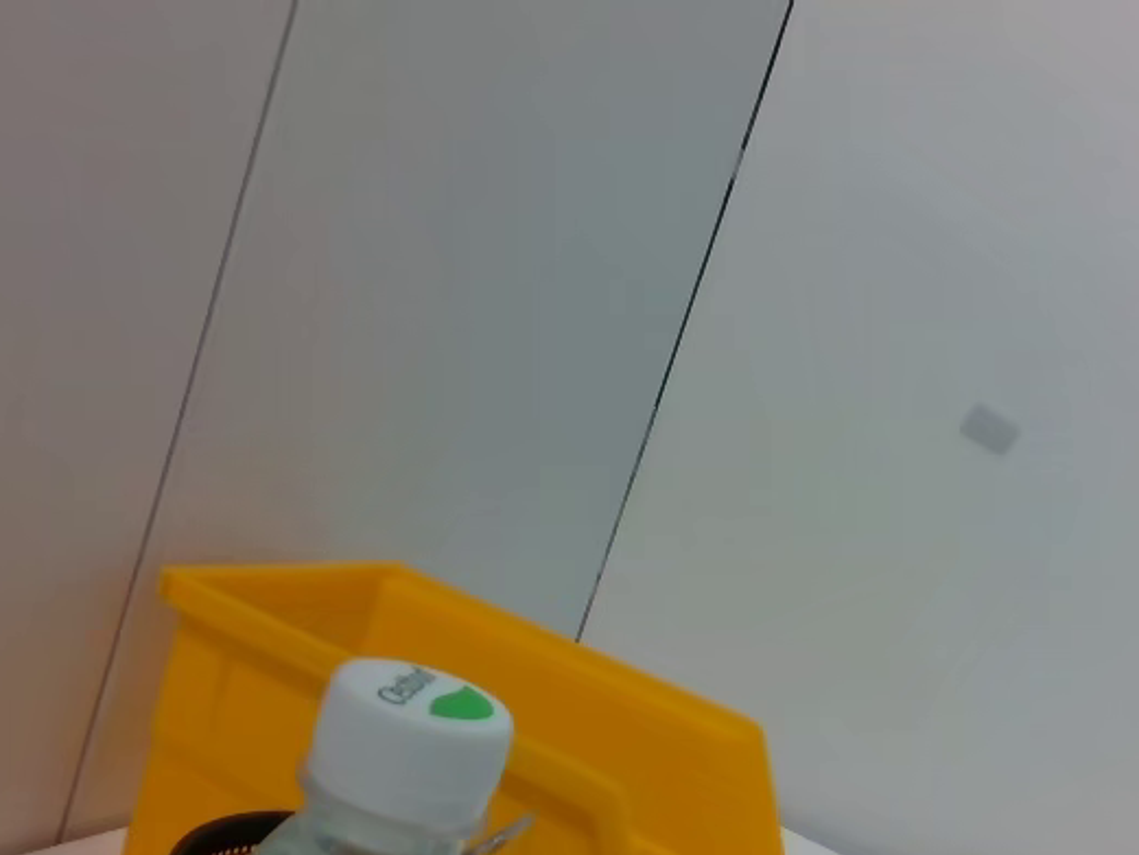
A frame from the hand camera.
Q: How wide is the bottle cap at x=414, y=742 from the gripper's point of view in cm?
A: The bottle cap at x=414, y=742: about 3.1 centimeters.
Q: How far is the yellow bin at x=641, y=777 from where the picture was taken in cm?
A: Estimated at 53.3 centimeters.
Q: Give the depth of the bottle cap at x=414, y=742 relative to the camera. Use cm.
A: Approximately 21.0 centimeters.
